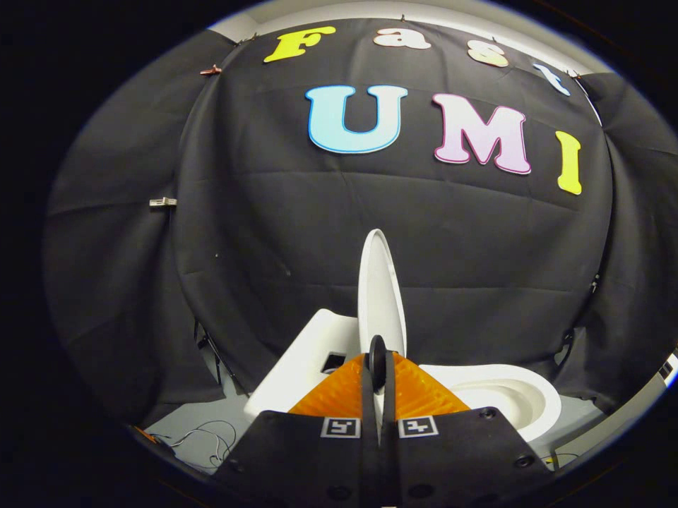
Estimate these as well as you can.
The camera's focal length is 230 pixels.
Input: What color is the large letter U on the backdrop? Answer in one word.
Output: Blue
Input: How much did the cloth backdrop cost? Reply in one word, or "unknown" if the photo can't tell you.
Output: Unknown
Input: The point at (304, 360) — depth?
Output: 34.6 cm
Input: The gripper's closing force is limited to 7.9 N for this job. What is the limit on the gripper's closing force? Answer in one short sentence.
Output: The closing force is limited to 7.9 N.
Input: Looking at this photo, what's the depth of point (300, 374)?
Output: 30.7 cm
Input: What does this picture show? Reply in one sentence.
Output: A gripper reaches toward a white toilet-shaped object with a raised lid, in front of a dark cloth backdrop decorated with colorful letters.
